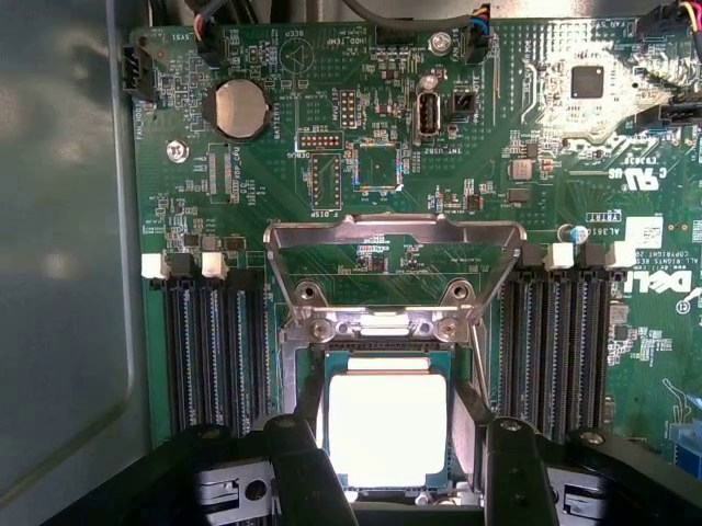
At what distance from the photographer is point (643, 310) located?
0.515 ft

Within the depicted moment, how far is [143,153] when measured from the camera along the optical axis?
0.156 metres

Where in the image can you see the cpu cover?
(389, 232)

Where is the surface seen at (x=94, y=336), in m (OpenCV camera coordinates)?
(-0.082, 0.022, 0.138)

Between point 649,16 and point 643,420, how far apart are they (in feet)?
0.467

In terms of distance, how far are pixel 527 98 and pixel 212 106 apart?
0.110 metres

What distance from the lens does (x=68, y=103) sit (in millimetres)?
125

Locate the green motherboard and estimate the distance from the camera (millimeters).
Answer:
(285,164), 155 millimeters

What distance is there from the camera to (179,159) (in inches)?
6.13

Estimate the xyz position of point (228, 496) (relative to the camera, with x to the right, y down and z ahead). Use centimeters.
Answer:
(-2.7, 5.2, 9.6)

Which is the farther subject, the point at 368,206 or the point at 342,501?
the point at 368,206

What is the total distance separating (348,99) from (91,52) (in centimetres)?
8.4

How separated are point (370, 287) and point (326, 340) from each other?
0.081 feet

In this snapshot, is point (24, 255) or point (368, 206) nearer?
point (24, 255)

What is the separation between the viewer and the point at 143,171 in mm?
157

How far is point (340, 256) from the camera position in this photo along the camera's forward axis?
158mm

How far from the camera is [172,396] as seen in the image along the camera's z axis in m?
0.162

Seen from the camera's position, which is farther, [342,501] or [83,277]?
[83,277]

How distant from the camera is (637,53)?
148 mm

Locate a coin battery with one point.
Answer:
(238,107)
